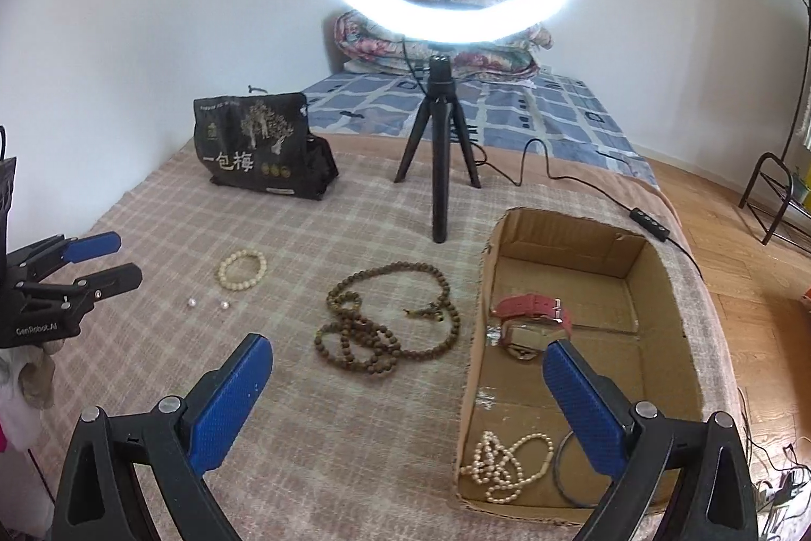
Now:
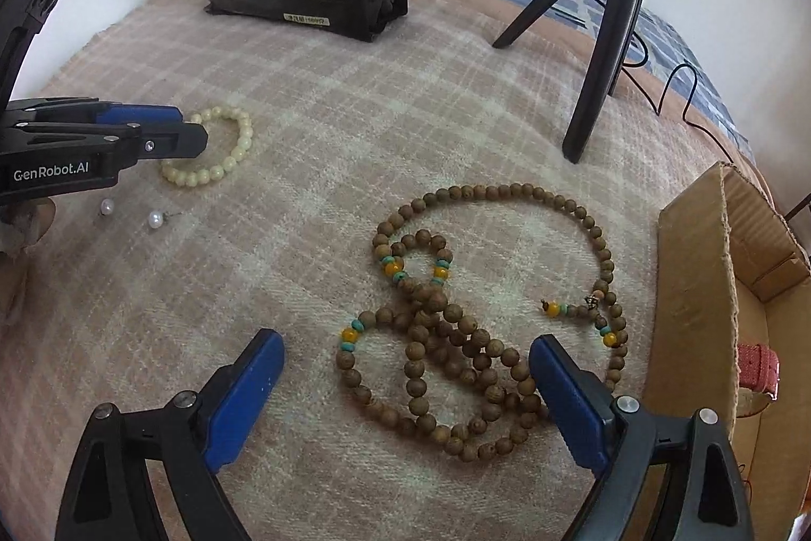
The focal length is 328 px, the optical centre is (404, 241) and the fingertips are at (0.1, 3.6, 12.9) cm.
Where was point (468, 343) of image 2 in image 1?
[367, 329]
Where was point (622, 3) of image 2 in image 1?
[438, 142]
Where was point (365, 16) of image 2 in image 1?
[313, 184]
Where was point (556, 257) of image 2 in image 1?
[415, 291]
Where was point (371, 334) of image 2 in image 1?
[328, 333]
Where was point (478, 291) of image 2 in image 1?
[376, 312]
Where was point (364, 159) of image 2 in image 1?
[321, 267]
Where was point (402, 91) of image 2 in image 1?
[337, 229]
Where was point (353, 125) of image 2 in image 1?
[314, 252]
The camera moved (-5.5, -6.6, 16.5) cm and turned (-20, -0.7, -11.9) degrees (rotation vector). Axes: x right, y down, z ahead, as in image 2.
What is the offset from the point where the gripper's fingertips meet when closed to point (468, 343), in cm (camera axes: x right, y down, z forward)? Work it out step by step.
Match in image 1: (367, 329)
Lens distortion: small
Corrected for the turn = (367, 329) rotated by (20, 0.7, 11.9) degrees = (367, 204)
Parallax in y = 204 - 343 = -139 px
Pixels from centre = 204 - 241 = -37 px
Depth = (focal length * move down - pixels from centre * move ahead) / parallax = (328 * (-6.6) - (-37) * 16.5) / (-139) = (-2164.8 - (-610.5)) / (-139) = -1554.3 / (-139) = 11.2 cm
Right of the camera ~ 2.3 cm
Down from the camera ~ 3.7 cm
Offset = (right, down, depth) - fingertips = (2.3, 3.7, 11.2) - (0.1, 3.6, 12.9) = (2.2, 0.1, -1.7) cm
Is that point where the fingertips would close? maybe
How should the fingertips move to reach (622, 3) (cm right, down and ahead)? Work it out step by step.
Match in image 1: (438, 142)
Lens distortion: too large to triangulate
Depth ~ 12.2 cm
Right of the camera ~ 13.0 cm
Down from the camera ~ -14.2 cm
Offset = (right, down, depth) - fingertips = (13.0, -14.2, 12.2) - (0.1, 3.6, 12.9) = (12.9, -17.8, -0.7) cm
Is that point where the fingertips would close? no
